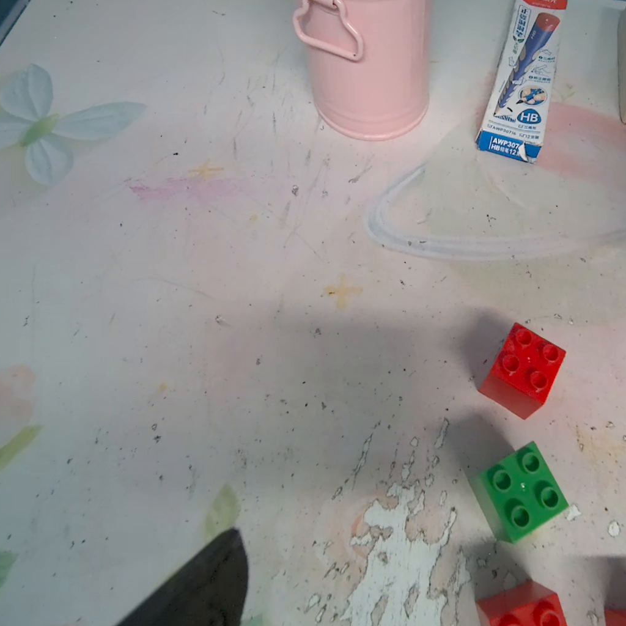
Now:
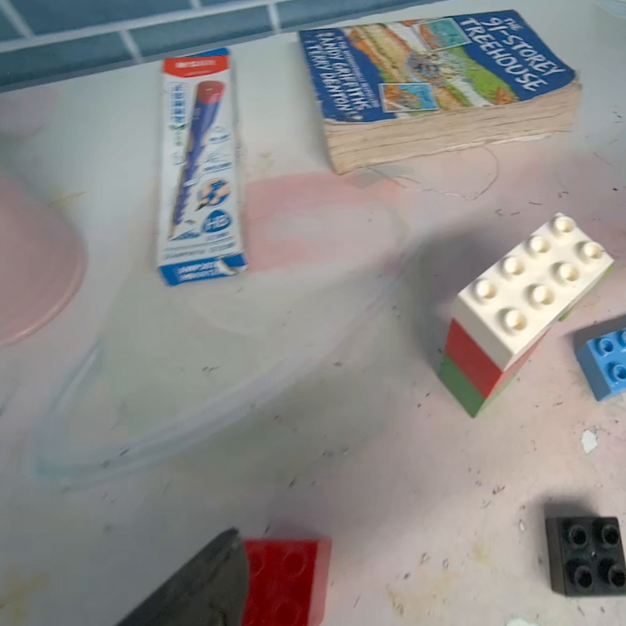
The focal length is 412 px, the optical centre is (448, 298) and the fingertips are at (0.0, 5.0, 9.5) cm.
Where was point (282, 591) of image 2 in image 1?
[541, 366]
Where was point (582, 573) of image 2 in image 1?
out of view
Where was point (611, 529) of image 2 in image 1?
out of view
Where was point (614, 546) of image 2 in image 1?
out of view
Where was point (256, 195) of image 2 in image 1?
[554, 112]
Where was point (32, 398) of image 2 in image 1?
[376, 180]
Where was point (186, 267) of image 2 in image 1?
[498, 139]
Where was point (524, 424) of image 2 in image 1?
out of view
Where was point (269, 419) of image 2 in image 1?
[523, 271]
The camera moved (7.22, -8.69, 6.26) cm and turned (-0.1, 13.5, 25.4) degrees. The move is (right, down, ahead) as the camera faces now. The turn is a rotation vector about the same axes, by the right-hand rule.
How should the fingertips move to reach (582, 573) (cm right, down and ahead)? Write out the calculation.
Match in image 1: out of view, so can't triangulate
Estimated depth ≈ 19.2 cm
Right of the camera ≈ 6.3 cm
Down from the camera ≈ 11.9 cm
From the fingertips = (right, down, depth) − fingertips = (6.3, 11.9, 19.2) − (0.0, 5.0, 9.5) = (6.3, 6.9, 9.7) cm
Would closing now pinch that exact spot? no
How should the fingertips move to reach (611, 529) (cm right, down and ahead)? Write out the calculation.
Match in image 1: out of view, so can't triangulate
Estimated depth ≈ 20.0 cm
Right of the camera ≈ 7.9 cm
Down from the camera ≈ 10.5 cm
From the fingertips = (right, down, depth) − fingertips = (7.9, 10.5, 20.0) − (0.0, 5.0, 9.5) = (7.9, 5.5, 10.5) cm
Would closing now pinch that exact spot? no
